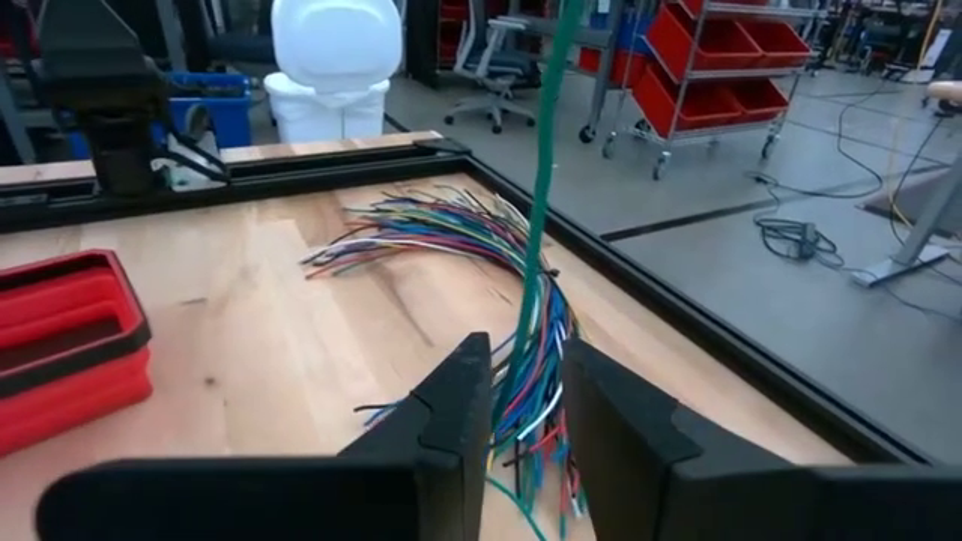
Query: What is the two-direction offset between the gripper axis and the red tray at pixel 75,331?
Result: left: 11.0 inches, down: 3.6 inches
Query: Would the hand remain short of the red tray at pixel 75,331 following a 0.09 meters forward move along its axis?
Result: yes
